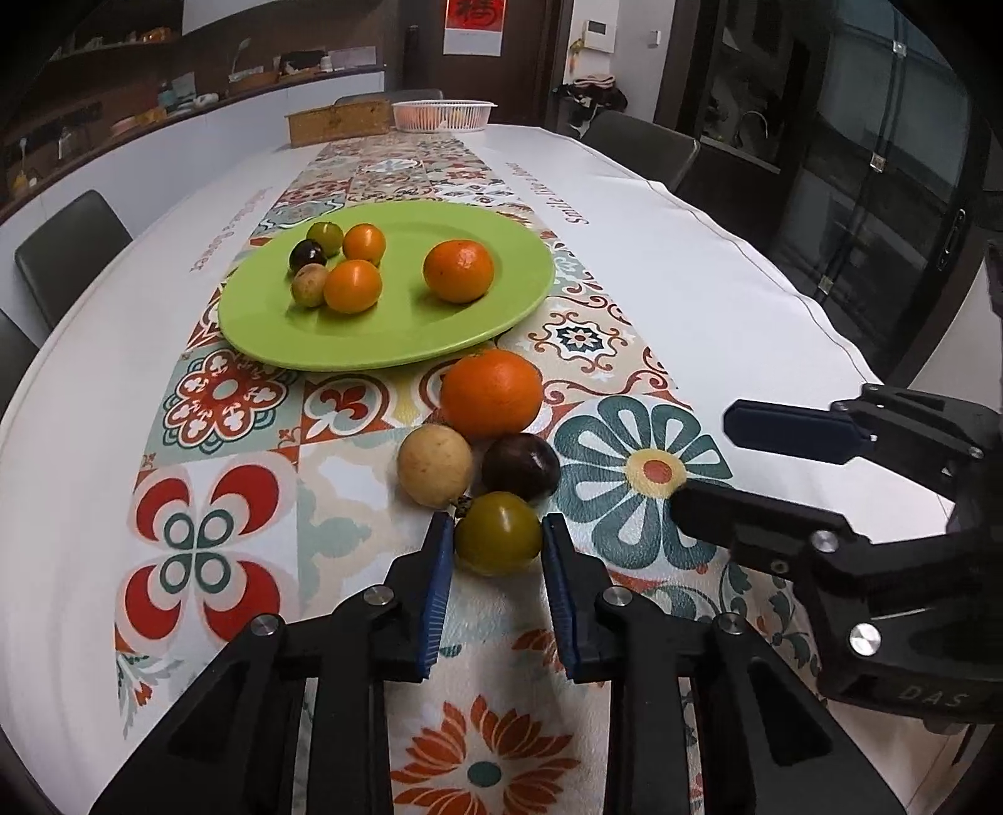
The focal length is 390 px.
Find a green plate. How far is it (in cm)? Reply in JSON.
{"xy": [402, 338], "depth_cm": 17.8}
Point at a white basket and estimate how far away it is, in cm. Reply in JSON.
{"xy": [430, 114], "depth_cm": 67.2}
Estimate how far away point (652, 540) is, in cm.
13.9
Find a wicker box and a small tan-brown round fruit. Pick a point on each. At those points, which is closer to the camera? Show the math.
Wicker box: pixel (350, 120), depth ≈ 66.2 cm
Small tan-brown round fruit: pixel (433, 456), depth ≈ 12.8 cm
Comparison: 12.8 < 66.2
Answer: small tan-brown round fruit
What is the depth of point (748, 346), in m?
0.236
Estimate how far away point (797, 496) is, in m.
0.156
